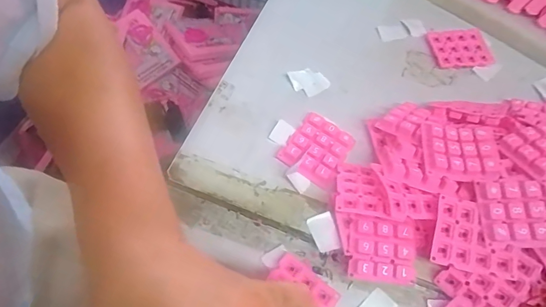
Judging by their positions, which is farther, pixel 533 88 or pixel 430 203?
pixel 533 88

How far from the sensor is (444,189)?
308 millimetres

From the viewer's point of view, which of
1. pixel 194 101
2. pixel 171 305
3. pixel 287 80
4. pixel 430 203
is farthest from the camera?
pixel 194 101

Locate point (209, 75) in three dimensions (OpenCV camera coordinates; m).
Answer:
(-0.142, -0.177, 0.898)

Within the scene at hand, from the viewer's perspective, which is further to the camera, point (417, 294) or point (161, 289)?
point (417, 294)

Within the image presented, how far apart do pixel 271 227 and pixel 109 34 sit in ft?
0.643

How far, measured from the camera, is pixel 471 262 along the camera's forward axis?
0.937 feet

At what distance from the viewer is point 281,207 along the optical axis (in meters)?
0.322

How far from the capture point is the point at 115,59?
29.5cm

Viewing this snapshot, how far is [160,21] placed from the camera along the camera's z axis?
0.990m

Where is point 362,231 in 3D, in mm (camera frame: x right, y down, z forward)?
(68, 60, 304)

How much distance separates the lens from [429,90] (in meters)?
0.405

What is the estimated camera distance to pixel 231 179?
1.089ft

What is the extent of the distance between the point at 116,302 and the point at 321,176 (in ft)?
0.636

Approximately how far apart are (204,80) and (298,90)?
1.872 feet

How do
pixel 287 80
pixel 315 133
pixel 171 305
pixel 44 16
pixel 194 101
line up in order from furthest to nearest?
pixel 194 101, pixel 287 80, pixel 315 133, pixel 44 16, pixel 171 305

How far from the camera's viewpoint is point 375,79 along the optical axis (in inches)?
15.97

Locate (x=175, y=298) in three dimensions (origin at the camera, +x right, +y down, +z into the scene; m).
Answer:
(-0.046, 0.069, 0.188)

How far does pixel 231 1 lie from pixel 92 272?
1116 mm

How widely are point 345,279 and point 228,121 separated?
0.547 feet

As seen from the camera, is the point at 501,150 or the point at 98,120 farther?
the point at 501,150

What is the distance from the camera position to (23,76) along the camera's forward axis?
279 mm

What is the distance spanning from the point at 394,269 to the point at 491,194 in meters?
0.090
